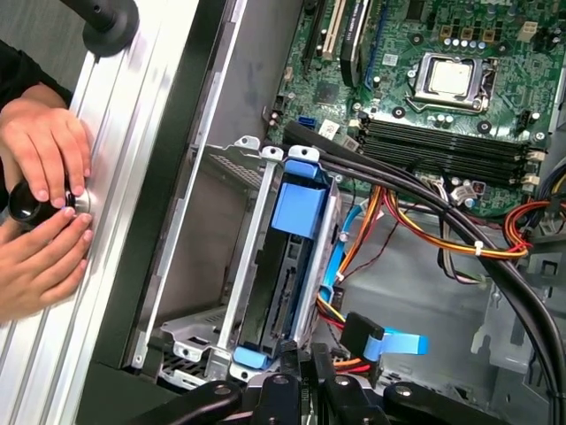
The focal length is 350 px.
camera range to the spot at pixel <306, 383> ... 127 mm
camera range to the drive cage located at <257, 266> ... 194 mm
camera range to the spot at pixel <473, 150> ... 301 mm
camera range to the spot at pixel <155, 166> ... 194 mm
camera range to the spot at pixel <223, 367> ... 186 mm
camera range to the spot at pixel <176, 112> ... 196 mm
